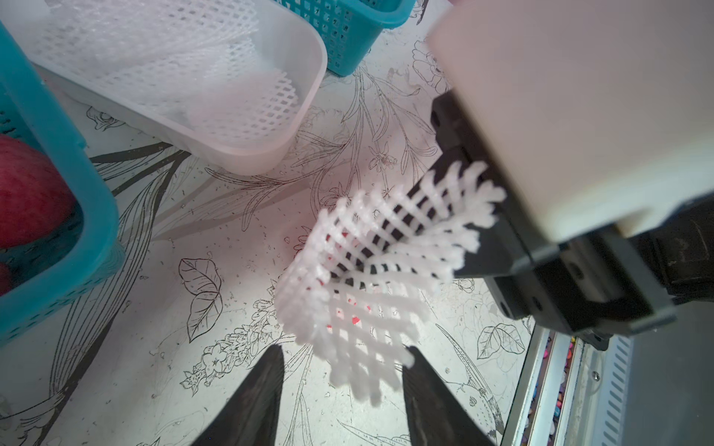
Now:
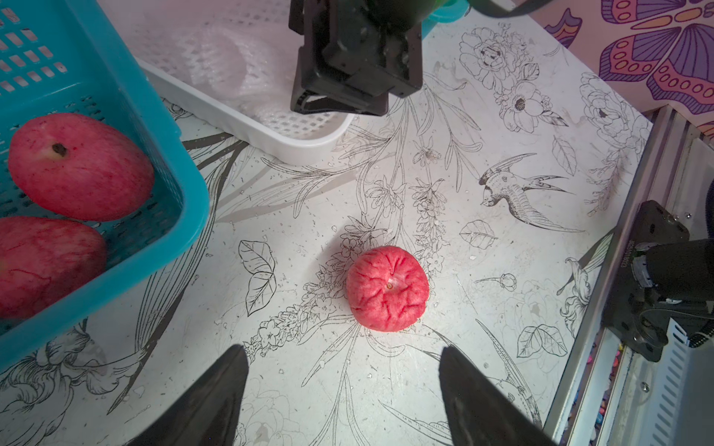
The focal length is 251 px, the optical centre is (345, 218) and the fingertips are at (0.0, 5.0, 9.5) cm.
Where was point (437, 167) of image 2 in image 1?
[393, 172]
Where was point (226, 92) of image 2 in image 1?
[154, 99]
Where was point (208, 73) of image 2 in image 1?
[133, 79]
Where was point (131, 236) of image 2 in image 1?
[47, 261]
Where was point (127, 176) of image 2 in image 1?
[32, 194]
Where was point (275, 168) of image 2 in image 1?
[221, 178]
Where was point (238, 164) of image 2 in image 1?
[179, 176]
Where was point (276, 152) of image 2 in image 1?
[219, 161]
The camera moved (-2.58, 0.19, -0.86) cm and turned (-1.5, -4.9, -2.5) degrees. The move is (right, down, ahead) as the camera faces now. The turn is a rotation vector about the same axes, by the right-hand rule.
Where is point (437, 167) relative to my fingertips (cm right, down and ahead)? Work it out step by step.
In image 1: (393, 172)
Lens distortion: small
Corrected for the turn = (393, 172) rotated by (1.5, 4.9, 2.5) degrees = (418, 167)
Shift in x = 418 − 437 = -19 px
Pixels from centre = 418 − 345 = 73 px
Depth = (focal length × move right − pixels from centre × move ahead) / shift = (251 × (-2.58) − 73 × (-0.86)) / (-19) = (-647.58 − (-62.78)) / (-19) = -584.8 / (-19) = 30.8 cm
Right of the camera ≈ 11.4 cm
Down from the camera ≈ -5.9 cm
From the fingertips = (right, down, depth) − fingertips = (11.4, -5.9, 30.8) − (0.0, 5.0, 9.5) = (11.4, -10.9, 21.3) cm
Between the fingers? no
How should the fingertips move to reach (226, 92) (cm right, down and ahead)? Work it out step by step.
In image 1: (154, 99)
Lens distortion: small
Corrected for the turn = (154, 99) rotated by (1.5, 4.9, 2.5) degrees = (189, 91)
Shift in x = 189 − 226 = -37 px
Pixels from centre = 189 − 345 = -156 px
Depth = (focal length × move right − pixels from centre × move ahead) / shift = (251 × (-2.58) − (-156) × (-0.86)) / (-37) = (-647.58 − 134.16) / (-37) = -781.74 / (-37) = 21.1 cm
Right of the camera ≈ -10.0 cm
Down from the camera ≈ -10.0 cm
From the fingertips = (right, down, depth) − fingertips = (-10.0, -10.0, 21.1) − (0.0, 5.0, 9.5) = (-10.0, -15.0, 11.6) cm
Between the fingers? no
